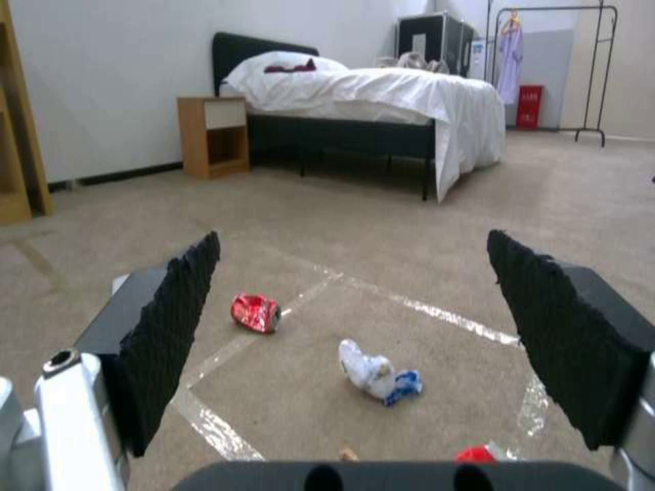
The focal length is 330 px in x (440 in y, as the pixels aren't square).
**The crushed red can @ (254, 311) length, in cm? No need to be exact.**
Looks like 14 centimetres.

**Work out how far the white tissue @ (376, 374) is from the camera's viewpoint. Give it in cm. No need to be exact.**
It's 68 centimetres away.

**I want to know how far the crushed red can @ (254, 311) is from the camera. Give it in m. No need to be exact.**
0.90 metres, roughly.

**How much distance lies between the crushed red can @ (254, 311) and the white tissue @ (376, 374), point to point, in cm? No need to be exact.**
That's roughly 37 centimetres.

